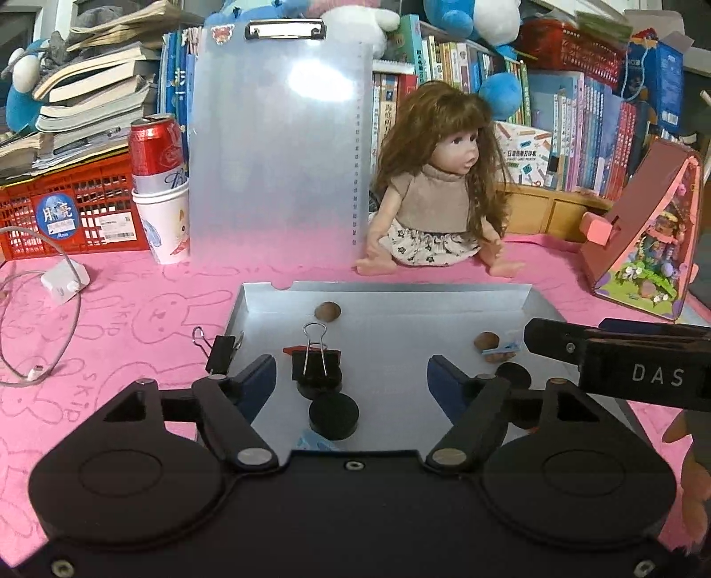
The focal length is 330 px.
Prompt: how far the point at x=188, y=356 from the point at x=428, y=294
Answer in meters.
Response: Approximately 0.229 m

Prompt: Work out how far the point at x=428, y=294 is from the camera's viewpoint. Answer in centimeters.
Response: Approximately 31.6 cm

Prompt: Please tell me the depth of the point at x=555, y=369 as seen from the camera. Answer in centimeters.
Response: Approximately 26.2 cm

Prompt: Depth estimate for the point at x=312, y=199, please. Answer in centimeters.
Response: Approximately 38.7 cm

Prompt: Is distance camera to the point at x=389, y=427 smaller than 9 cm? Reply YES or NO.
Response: NO

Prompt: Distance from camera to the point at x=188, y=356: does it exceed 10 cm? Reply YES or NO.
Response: YES

